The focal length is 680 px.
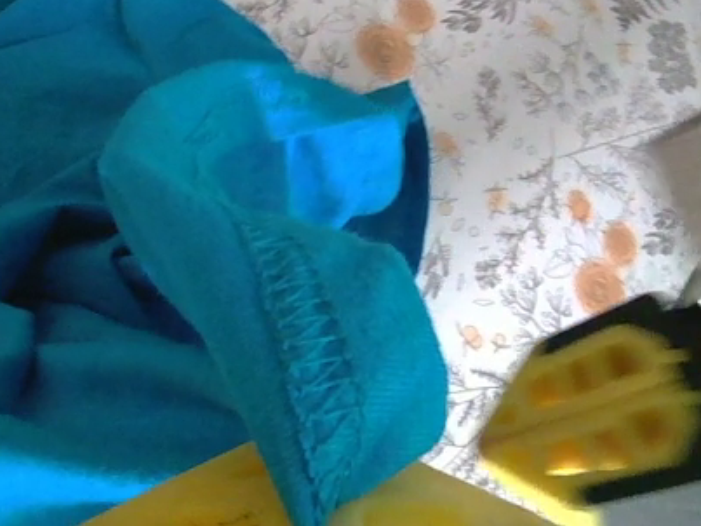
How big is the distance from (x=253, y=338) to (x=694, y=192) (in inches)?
3.87

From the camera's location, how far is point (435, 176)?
15.91 inches

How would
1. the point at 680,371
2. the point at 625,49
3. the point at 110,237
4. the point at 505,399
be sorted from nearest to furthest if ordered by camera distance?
the point at 680,371 < the point at 505,399 < the point at 110,237 < the point at 625,49

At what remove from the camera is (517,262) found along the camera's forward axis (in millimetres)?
417

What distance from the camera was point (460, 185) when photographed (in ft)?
1.348

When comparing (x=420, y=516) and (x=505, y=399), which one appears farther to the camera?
(x=505, y=399)

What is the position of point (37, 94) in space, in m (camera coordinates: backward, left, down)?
(-0.276, 0.134, -0.072)

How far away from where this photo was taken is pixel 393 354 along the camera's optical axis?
0.087 meters

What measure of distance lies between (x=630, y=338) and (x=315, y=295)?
13.8 centimetres

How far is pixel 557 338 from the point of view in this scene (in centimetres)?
21.0

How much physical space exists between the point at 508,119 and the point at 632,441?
0.294m

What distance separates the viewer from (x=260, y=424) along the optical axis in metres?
0.077

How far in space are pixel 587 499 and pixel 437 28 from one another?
0.327 metres

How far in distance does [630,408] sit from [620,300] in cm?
27.9

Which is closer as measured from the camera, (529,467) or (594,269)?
(529,467)

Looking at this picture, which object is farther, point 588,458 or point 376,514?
point 588,458

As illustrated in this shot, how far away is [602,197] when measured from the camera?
46.4cm

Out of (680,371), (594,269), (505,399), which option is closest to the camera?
(680,371)

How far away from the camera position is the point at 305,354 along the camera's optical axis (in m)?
0.080

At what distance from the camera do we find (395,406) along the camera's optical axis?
8.4cm

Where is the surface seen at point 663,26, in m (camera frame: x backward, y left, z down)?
(-0.542, -0.247, -0.187)

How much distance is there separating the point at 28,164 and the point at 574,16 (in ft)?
1.312

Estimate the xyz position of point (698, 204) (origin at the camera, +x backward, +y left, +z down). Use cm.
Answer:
(-13.5, -6.7, -1.1)
